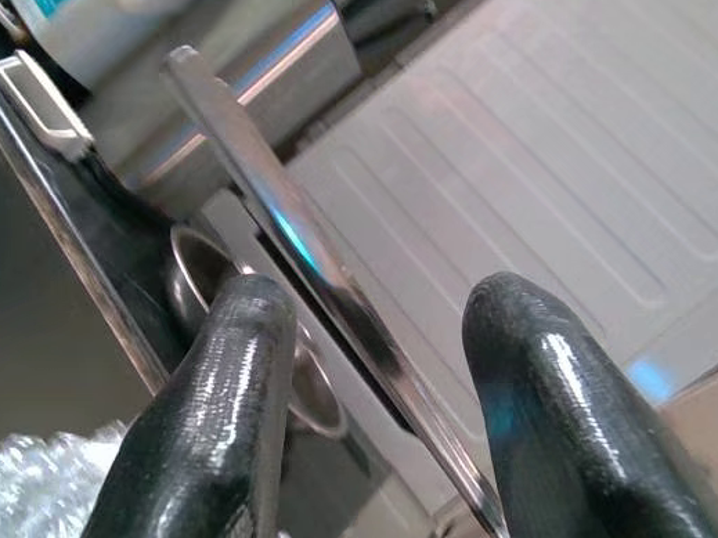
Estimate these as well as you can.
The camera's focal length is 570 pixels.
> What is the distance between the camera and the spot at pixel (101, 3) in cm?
42.1
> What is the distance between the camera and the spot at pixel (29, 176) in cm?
32.8
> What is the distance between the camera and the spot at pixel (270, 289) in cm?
9.0
